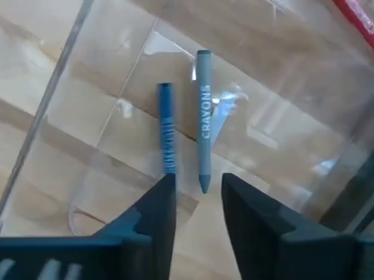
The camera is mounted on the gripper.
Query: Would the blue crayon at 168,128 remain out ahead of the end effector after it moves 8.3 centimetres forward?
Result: No
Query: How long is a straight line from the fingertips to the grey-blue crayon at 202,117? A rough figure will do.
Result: About 6 centimetres
